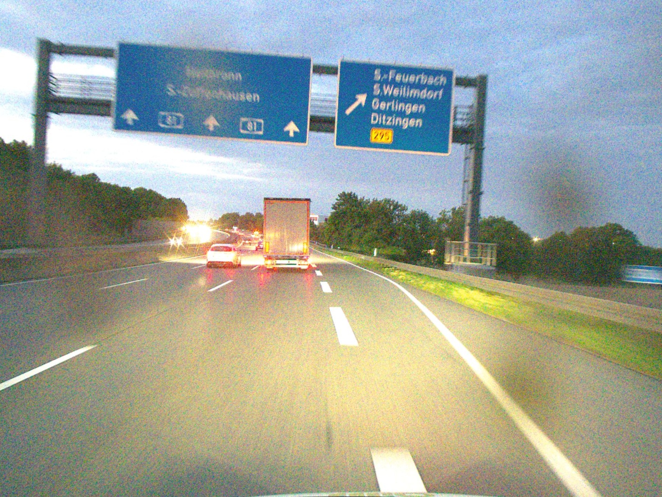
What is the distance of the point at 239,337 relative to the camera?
11226 millimetres

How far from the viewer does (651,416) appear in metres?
6.15

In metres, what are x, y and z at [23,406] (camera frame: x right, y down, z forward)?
(-2.87, 1.41, 6.32)

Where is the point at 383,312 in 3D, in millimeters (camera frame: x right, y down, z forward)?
(1223, 1411, 15590)

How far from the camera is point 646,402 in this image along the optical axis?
21.8ft

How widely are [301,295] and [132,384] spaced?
43.3ft

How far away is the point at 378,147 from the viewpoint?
1253 inches

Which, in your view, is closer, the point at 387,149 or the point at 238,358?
the point at 238,358

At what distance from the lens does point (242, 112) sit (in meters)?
31.5

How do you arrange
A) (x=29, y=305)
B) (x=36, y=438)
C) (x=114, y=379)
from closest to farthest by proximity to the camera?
(x=36, y=438) → (x=114, y=379) → (x=29, y=305)

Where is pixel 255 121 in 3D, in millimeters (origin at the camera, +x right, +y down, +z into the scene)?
(-3579, -5689, 31539)

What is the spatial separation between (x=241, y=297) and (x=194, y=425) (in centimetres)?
1341

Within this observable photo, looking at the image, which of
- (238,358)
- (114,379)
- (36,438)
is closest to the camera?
(36,438)

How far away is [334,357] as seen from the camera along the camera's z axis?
30.2 feet

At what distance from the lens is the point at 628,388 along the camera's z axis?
24.2 feet

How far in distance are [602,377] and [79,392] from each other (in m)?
5.93

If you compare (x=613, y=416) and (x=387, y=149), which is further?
(x=387, y=149)

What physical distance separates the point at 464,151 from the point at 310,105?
25.0ft

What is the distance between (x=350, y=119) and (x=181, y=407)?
26.5m

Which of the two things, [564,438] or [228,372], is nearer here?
[564,438]

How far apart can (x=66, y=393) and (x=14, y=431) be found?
1342mm

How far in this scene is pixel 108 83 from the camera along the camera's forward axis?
31105 millimetres

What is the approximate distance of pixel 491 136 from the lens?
31.3m
